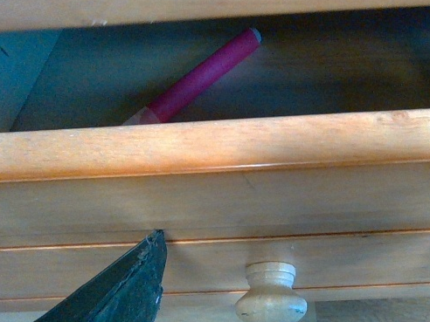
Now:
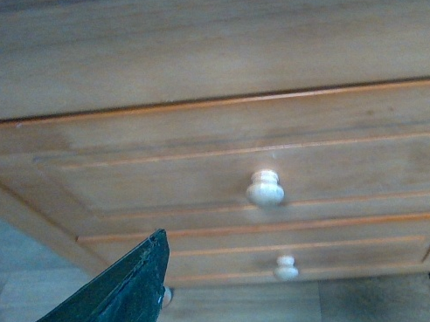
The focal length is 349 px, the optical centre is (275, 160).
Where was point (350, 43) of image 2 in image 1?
out of view
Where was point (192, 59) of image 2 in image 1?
out of view
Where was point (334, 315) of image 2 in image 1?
[331, 316]
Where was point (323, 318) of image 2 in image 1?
[318, 319]
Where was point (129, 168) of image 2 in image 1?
hidden
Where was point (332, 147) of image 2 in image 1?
hidden
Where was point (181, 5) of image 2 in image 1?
out of view
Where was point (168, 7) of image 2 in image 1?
out of view
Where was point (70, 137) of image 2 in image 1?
out of view
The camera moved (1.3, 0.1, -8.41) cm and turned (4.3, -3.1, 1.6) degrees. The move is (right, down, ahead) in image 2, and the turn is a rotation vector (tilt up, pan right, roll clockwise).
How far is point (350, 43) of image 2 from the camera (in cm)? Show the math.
In image 1: out of view, so can't triangulate
Estimated depth ~ 15.4 cm
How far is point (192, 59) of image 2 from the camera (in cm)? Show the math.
In image 1: out of view, so can't triangulate
Estimated depth ~ 15.9 cm
